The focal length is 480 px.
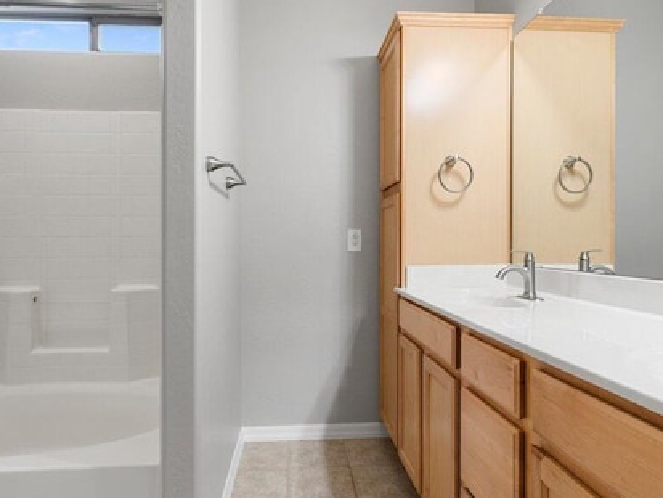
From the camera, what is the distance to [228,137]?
6.61ft

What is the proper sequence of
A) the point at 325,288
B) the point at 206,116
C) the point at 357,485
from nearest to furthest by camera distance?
the point at 206,116 → the point at 357,485 → the point at 325,288

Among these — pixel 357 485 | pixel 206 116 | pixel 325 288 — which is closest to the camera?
pixel 206 116

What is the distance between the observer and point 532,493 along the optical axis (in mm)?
878

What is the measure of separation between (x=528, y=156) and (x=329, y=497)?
1.62 metres

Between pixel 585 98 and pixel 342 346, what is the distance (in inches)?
61.4

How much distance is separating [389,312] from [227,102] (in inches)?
46.3

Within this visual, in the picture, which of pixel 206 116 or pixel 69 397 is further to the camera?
pixel 69 397

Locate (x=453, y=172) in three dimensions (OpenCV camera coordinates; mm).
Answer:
(533, -328, 2150)

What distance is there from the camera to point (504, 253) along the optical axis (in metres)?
2.16

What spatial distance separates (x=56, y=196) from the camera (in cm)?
220

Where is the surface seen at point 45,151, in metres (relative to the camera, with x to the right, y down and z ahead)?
(-1.30, -0.44, 2.21)

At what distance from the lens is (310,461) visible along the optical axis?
87.0 inches

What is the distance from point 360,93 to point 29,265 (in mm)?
1812

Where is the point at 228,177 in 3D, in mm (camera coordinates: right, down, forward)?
(-404, -275, 1910)

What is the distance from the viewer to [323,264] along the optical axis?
2.55m

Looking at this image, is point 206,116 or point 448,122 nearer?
point 206,116

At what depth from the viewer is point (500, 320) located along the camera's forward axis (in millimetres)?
1206

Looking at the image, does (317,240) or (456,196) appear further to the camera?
(317,240)

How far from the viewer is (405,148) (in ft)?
7.03

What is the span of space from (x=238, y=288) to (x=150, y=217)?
54cm

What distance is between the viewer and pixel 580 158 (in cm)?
172

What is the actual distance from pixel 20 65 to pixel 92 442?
1.72 meters
